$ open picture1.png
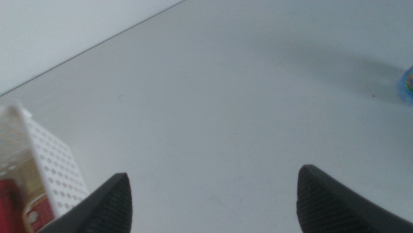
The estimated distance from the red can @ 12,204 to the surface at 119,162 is 0.15 m.
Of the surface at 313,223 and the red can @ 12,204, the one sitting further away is the red can @ 12,204.
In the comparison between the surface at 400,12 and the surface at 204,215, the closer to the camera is the surface at 204,215.
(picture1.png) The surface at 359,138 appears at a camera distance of 0.45 m.
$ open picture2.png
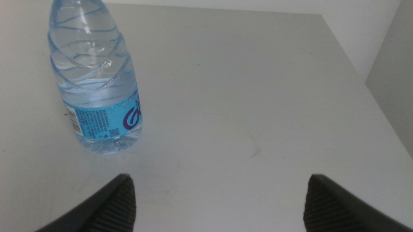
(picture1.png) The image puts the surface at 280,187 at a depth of 0.43 m.
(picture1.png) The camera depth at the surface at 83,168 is 0.47 m.
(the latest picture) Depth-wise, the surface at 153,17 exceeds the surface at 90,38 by 0.32 m.
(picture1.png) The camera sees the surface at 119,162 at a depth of 0.47 m.
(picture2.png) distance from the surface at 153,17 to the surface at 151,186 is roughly 0.37 m
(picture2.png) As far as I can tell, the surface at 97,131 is 0.26 m from the camera.
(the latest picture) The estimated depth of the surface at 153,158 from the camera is 0.29 m.
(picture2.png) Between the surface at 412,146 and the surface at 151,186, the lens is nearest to the surface at 151,186.
